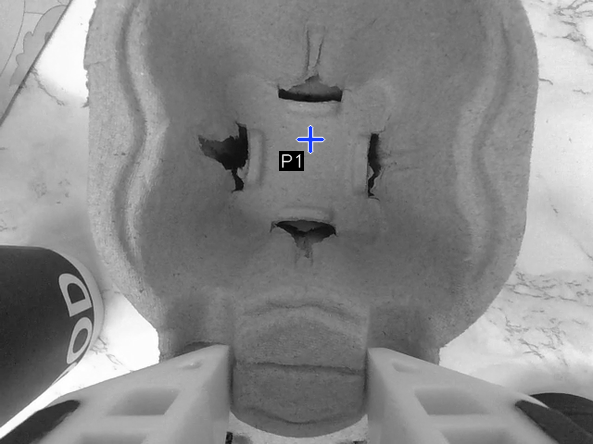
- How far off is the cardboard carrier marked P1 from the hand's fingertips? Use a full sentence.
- The gap from the gripper tips to the cardboard carrier marked P1 is around 3 inches.
